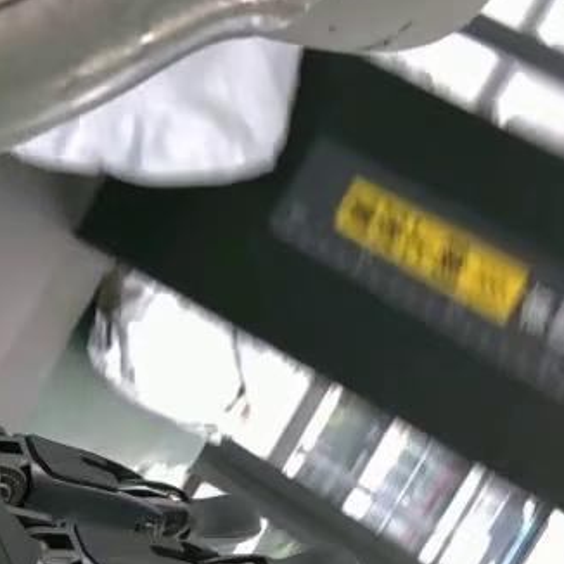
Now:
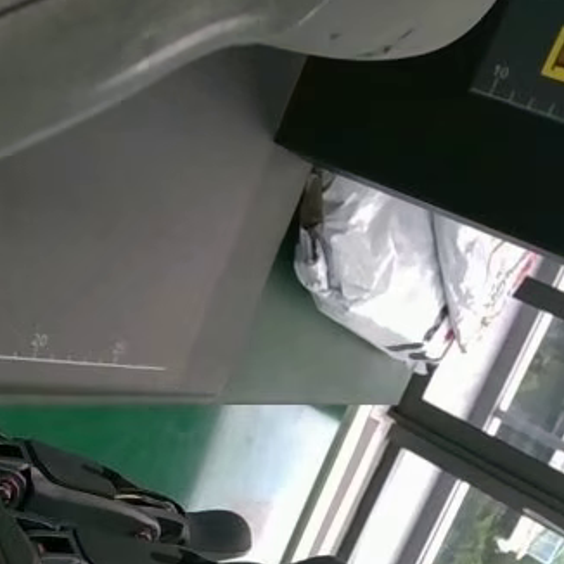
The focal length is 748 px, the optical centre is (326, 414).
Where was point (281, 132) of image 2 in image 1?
[80, 229]
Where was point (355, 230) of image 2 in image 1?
[150, 319]
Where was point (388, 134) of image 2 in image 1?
[187, 251]
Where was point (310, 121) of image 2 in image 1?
[111, 224]
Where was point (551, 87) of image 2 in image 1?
[339, 239]
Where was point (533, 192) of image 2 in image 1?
[316, 333]
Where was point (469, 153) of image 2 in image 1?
[262, 285]
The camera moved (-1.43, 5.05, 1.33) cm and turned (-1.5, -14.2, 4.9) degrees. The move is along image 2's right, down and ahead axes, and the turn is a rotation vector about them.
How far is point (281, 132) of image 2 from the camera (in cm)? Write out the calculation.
Match in image 1: (80, 229)
Lens distortion: small
Corrected for the turn = (80, 229) rotated by (1.5, 14.2, -4.9) degrees = (258, 231)
Disparity in y = 231 − 132 = 99 px
Pixels from centre = 231 − 414 = -183 px
Depth = (focal length × move down − pixels from centre × move ahead) ÷ disparity = (748 × 5.05 − (-183) × 1.33) ÷ 99 = (3777.4 − (-243.39)) ÷ 99 = 4020.79 ÷ 99 = 40.6 cm
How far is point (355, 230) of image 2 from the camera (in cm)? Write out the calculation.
Match in image 1: (150, 319)
Lens distortion: small
Corrected for the turn = (150, 319) rotated by (1.5, 14.2, -4.9) degrees = (330, 309)
Disparity in y = 309 − 230 = 79 px
Pixels from centre = 309 − 414 = -105 px
Depth = (focal length × move down − pixels from centre × move ahead) ÷ disparity = (748 × 5.05 − (-105) × 1.33) ÷ 79 = (3777.4 − (-139.65)) ÷ 79 = 3917.05 ÷ 79 = 49.6 cm
